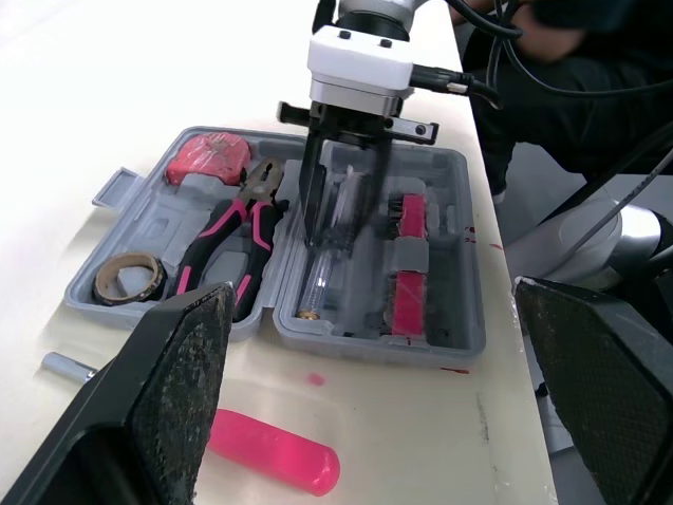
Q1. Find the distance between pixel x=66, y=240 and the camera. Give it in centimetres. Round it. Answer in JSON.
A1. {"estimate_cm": 29}

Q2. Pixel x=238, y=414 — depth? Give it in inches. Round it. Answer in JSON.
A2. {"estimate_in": 8}

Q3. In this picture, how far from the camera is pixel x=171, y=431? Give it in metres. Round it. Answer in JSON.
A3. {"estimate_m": 0.07}

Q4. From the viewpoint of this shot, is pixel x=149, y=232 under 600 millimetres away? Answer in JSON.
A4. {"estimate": true}

